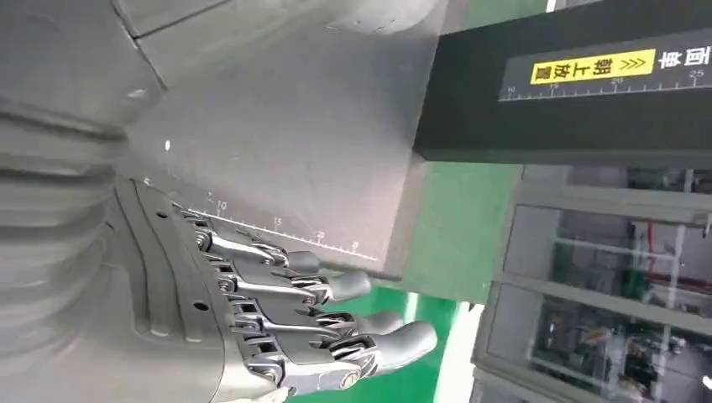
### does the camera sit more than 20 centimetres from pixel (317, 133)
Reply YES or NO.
YES

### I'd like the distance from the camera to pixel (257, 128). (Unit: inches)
10.7

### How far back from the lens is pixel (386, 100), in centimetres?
39.3

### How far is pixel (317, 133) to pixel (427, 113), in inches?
6.9

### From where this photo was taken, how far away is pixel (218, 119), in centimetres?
24.8

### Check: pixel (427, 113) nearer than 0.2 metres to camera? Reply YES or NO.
NO

